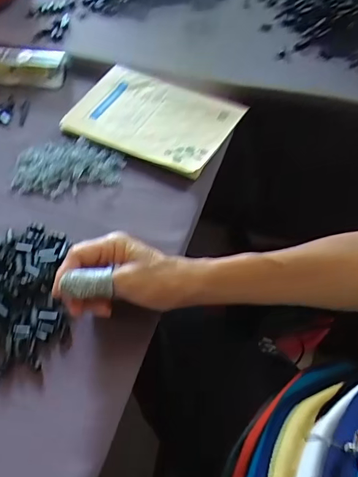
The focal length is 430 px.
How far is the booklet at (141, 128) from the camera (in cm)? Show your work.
Opposite edges: (59, 126), (246, 107)
Physical size: about 23.9 cm
Size in pixels = sqrt((246 - 59)^2 + (126 - 107)^2) = 188 px
Depth = focal length * physical size / size in pixels = 430 * 23.9 / 188 = 54.7 cm
